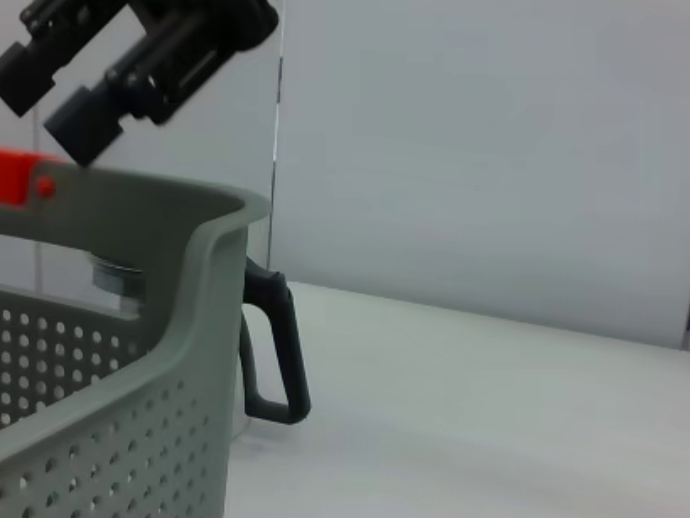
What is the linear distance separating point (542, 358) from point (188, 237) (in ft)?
1.53

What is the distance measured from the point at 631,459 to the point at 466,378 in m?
0.14

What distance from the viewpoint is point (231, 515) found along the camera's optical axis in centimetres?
52.6

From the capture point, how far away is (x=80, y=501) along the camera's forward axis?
11.22 inches

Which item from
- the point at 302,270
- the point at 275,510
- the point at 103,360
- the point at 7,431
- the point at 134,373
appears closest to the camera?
the point at 7,431

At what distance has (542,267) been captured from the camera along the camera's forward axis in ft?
2.93

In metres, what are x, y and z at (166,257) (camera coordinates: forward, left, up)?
(0.410, 0.072, 0.001)

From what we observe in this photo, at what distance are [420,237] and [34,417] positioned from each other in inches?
26.82

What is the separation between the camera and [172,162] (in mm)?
975

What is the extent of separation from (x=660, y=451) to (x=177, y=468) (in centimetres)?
40.4

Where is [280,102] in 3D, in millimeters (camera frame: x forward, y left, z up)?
(933, 58, 142)

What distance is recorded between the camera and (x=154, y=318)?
0.42 meters

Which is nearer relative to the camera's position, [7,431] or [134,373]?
[7,431]

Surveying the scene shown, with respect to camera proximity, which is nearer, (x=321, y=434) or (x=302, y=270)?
(x=321, y=434)

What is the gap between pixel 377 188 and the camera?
0.93 meters

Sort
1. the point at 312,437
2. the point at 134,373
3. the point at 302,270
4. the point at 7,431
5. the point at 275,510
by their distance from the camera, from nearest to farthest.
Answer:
the point at 7,431 → the point at 134,373 → the point at 275,510 → the point at 312,437 → the point at 302,270

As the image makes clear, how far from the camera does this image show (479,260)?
2.985ft

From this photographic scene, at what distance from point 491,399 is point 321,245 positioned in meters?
0.29

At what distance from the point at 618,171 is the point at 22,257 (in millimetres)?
483

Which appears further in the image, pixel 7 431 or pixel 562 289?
pixel 562 289

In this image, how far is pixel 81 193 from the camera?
1.391ft

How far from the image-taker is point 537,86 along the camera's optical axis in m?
0.86

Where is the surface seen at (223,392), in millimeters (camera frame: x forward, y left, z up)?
(366, 44, -48)
